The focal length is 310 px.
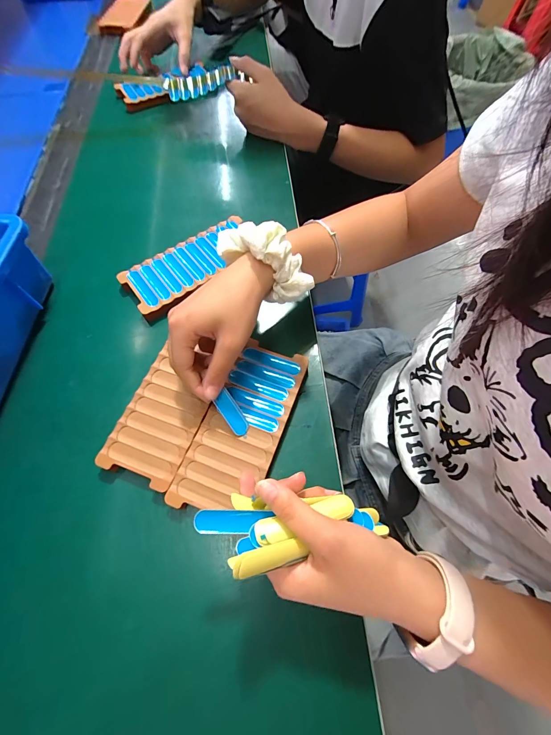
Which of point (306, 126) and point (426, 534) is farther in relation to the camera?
point (306, 126)

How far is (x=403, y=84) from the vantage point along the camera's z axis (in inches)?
18.60

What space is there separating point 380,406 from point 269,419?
0.570ft

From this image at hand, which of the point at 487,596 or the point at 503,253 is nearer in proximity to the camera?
the point at 503,253

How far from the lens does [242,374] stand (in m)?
0.320

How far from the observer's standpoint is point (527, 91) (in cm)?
21.4

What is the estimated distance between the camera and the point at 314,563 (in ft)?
0.643

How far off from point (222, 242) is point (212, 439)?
0.184 m

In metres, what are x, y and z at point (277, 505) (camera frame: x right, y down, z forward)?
(0.001, 0.089, 0.201)

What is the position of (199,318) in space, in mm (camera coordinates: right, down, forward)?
(-62, -40, 256)

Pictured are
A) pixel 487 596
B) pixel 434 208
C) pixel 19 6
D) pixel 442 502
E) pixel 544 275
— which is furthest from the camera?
pixel 19 6

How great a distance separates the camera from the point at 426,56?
0.446 meters

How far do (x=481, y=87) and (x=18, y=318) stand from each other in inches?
61.74

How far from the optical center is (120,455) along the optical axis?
288mm

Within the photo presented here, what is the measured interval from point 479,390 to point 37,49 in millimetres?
1344

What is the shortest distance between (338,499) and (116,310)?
65.9 centimetres

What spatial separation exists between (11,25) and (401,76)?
101.8 centimetres

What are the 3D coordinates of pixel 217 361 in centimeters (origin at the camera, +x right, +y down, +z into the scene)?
(-5.0, -0.5, 27.1)

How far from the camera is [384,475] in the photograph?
385mm

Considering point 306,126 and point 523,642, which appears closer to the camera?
point 523,642

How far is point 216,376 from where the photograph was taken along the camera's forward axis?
275 millimetres

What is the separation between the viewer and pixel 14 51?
85.1cm

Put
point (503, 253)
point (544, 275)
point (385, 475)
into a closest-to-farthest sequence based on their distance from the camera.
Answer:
1. point (544, 275)
2. point (503, 253)
3. point (385, 475)
